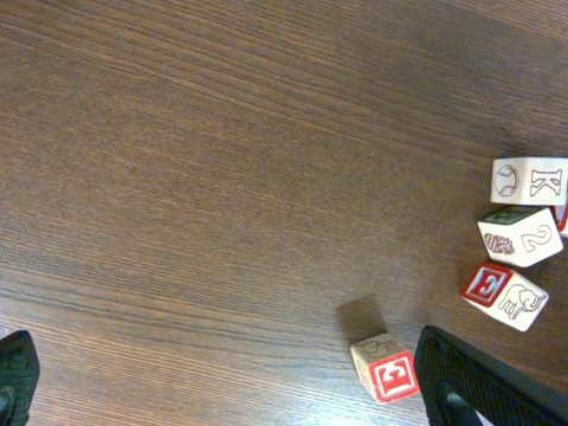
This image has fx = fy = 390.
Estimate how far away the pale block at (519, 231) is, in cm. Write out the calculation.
True span ≈ 4.0 cm
Endpoints: (511, 207), (531, 264)
Apparent span = √((531 − 511)² + (264 − 207)²) = 60 px
Depth = focal length × true span ÷ apparent span = 390 × 4.0 ÷ 60 = 26.0 cm
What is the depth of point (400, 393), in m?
0.246
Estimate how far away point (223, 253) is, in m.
0.262
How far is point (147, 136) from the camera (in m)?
0.252
